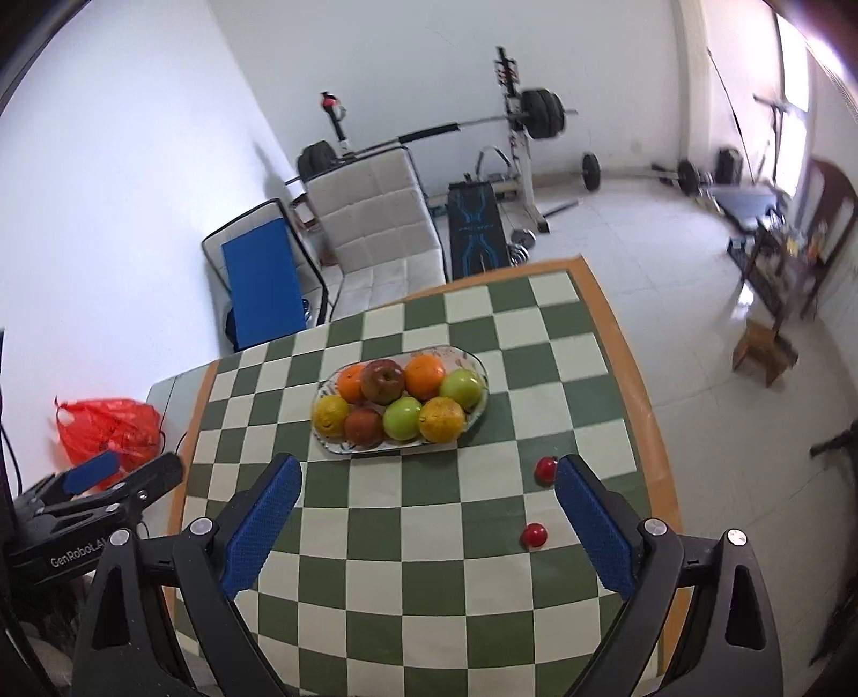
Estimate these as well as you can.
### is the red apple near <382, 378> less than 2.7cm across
no

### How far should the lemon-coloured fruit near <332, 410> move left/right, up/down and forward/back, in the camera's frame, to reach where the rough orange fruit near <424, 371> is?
13.0cm to the right, 5.5cm up and 0.3cm forward

